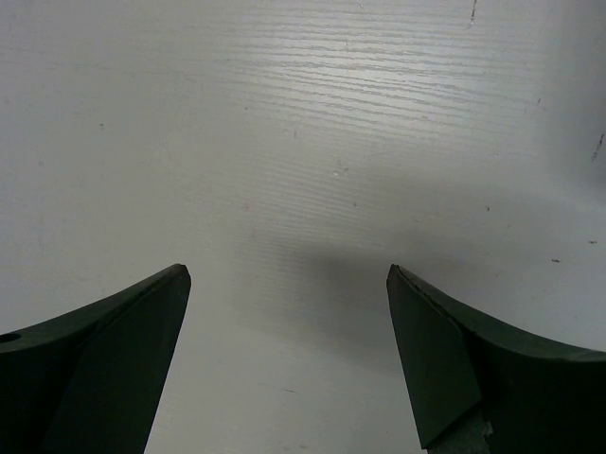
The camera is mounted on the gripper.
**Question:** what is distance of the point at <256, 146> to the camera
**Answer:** roughly 10 inches

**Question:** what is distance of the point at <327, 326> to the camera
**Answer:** roughly 11 inches

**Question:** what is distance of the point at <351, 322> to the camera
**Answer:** roughly 10 inches

